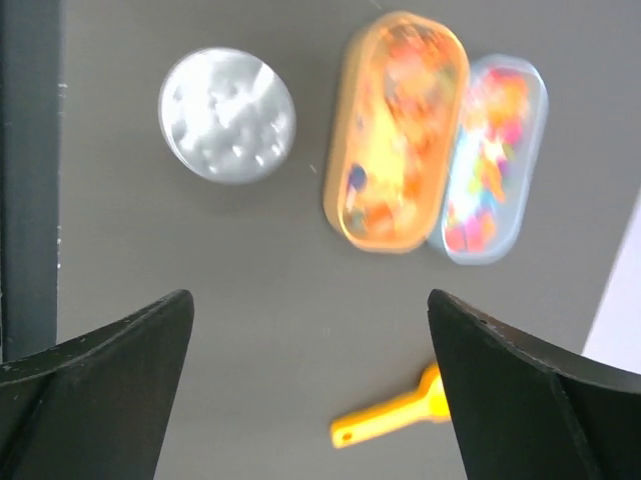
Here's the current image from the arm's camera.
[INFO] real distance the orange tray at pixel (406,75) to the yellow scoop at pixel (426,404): 0.352 metres
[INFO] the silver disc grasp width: 0.085 metres
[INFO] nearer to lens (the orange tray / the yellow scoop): The orange tray
